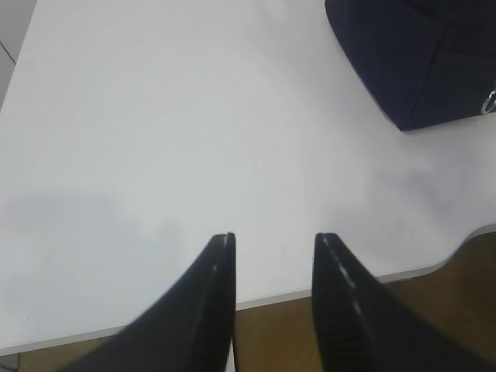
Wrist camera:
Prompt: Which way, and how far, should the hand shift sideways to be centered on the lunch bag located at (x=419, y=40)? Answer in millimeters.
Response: 116 right

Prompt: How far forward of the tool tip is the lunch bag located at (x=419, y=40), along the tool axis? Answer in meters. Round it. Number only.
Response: 0.24

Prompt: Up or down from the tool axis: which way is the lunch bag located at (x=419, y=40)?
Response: up

